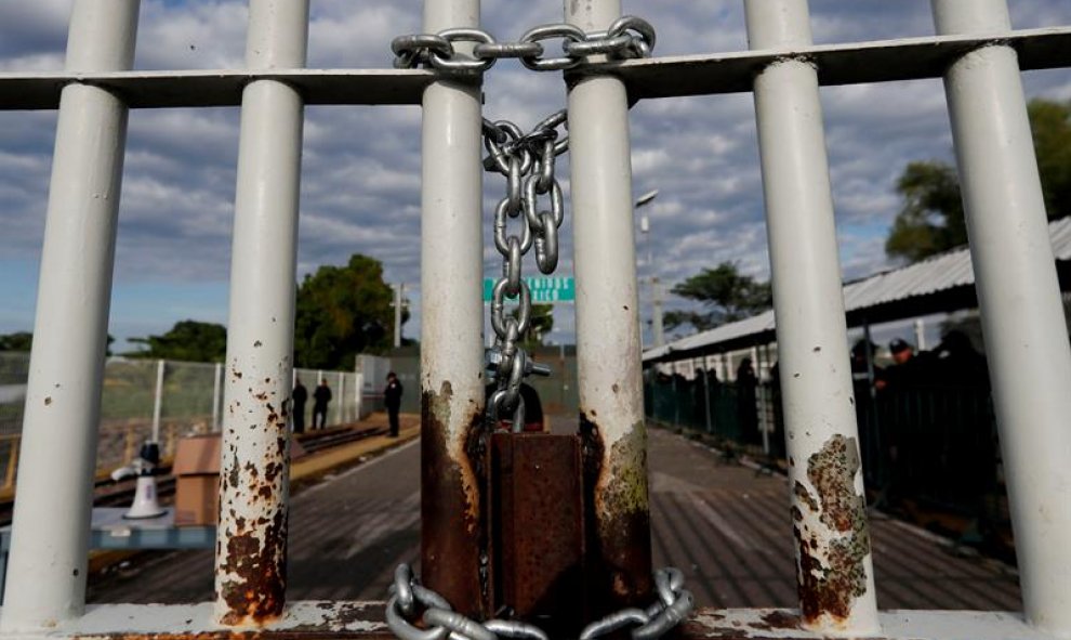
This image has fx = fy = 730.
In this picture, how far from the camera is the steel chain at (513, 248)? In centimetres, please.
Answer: It's about 64 centimetres away.
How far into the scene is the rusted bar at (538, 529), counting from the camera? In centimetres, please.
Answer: 61 centimetres or so.
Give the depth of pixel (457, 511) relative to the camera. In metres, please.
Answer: It's 0.63 metres away.
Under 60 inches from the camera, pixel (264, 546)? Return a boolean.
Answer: true
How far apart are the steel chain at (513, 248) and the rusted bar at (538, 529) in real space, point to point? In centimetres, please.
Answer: Looks like 24 centimetres.
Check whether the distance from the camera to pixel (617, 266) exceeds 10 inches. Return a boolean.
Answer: true
